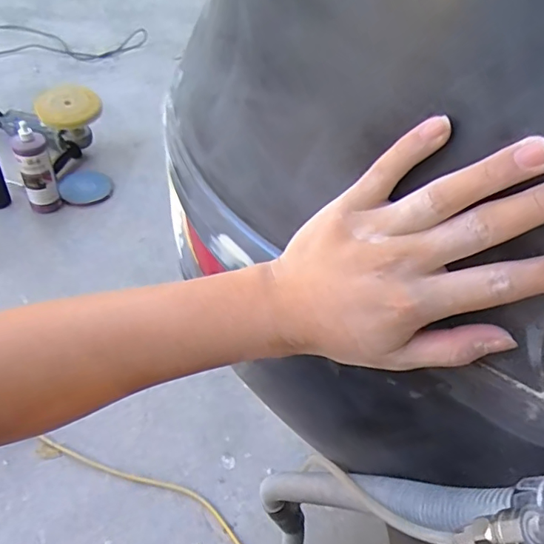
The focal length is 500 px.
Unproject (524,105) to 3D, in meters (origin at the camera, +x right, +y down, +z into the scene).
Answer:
(0.110, -0.073, 0.217)

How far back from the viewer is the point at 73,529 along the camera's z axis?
0.833 metres

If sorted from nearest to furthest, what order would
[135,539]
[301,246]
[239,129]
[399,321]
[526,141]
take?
[526,141]
[399,321]
[301,246]
[239,129]
[135,539]

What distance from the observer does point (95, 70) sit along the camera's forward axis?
72.51 inches

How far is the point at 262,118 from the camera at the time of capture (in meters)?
0.321

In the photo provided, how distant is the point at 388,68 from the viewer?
0.810ft

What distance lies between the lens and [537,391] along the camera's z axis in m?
0.292

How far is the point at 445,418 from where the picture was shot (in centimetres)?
33.4

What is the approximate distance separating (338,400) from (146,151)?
48.52 inches

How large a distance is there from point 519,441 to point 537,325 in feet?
0.279

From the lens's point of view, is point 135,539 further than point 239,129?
Yes

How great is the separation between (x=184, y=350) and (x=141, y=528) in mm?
687

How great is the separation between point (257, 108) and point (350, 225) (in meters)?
0.108

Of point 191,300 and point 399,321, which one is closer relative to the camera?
point 399,321

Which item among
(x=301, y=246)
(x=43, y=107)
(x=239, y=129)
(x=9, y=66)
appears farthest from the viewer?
(x=9, y=66)

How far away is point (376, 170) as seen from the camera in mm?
257

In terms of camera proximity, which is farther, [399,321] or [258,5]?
[258,5]

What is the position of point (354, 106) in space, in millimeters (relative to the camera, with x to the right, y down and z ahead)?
(44, -89, 267)

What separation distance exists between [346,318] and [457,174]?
0.312 feet

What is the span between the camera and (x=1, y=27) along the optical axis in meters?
1.940

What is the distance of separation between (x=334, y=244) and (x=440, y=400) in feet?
0.435

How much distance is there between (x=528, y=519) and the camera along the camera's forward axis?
0.267 meters

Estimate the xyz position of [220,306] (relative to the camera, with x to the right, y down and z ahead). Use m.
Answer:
(-0.031, 0.020, 0.299)
